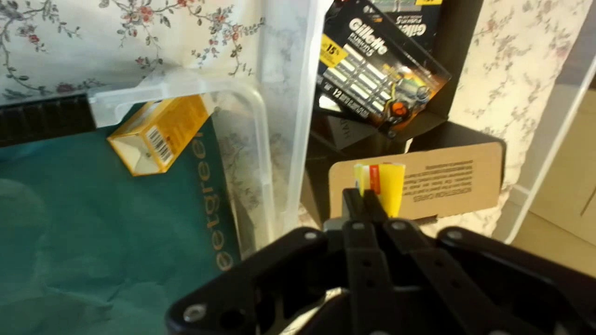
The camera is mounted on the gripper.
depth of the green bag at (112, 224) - 34.4 cm
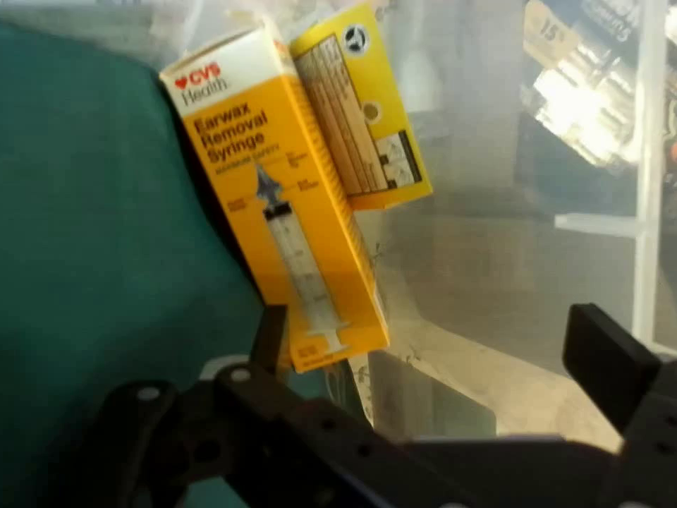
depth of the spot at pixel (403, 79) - 37.3 cm
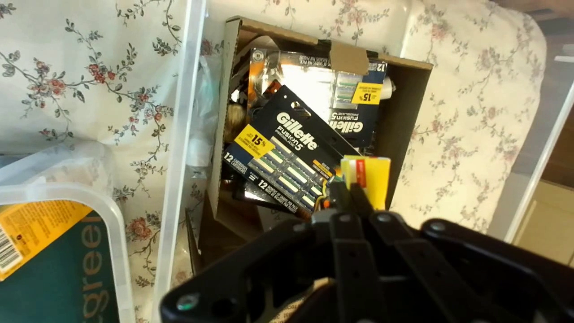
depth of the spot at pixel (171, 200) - 23.0 cm
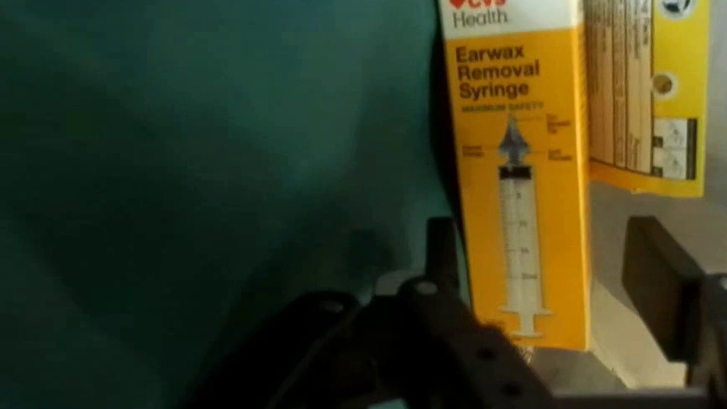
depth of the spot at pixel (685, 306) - 12.7 cm
